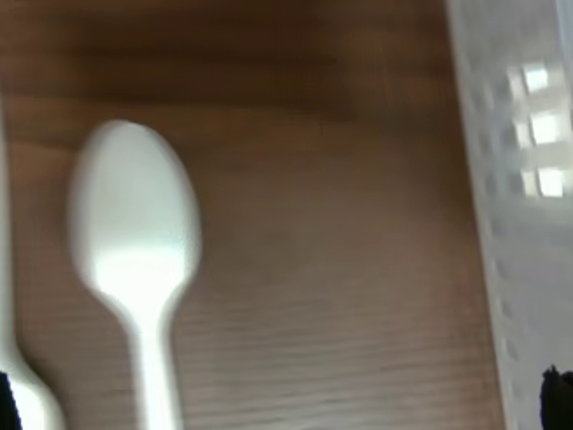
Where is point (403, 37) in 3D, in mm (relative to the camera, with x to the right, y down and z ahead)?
(41, -62, 197)

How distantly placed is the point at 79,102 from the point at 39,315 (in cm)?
7.3

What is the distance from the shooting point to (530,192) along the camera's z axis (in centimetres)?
15.2

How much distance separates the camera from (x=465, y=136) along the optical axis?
19.9 centimetres

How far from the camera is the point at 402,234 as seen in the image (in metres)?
0.199

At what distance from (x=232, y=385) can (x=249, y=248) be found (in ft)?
0.155

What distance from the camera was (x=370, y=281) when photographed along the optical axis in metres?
0.199

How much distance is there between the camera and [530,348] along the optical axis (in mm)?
171

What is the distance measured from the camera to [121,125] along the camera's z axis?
0.623 feet

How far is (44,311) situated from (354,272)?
0.106 metres

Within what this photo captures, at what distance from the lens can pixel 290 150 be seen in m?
0.195

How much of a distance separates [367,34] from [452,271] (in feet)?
0.288

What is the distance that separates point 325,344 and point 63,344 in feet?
0.291

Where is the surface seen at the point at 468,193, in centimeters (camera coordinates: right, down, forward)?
(6.4, -0.7, 20.1)

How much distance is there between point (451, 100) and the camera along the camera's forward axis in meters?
0.199

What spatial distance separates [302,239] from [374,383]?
5.6 centimetres

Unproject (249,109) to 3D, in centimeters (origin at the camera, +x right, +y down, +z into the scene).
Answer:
(-1.3, -3.6, 19.4)

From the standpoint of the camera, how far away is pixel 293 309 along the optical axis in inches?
7.76

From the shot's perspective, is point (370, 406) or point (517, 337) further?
point (370, 406)
